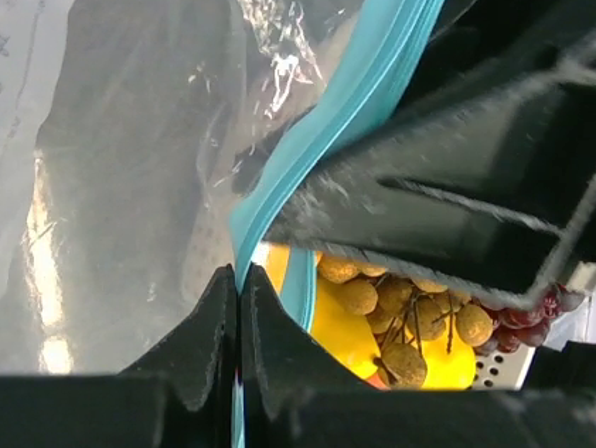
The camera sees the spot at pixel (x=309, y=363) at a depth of 9 cm.
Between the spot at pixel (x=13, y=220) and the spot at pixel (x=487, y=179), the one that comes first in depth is the spot at pixel (x=487, y=179).
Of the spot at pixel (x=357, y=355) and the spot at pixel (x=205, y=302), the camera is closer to the spot at pixel (x=205, y=302).
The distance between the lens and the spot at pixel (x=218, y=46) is 31 cm.
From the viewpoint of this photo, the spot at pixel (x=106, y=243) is 29 cm away.
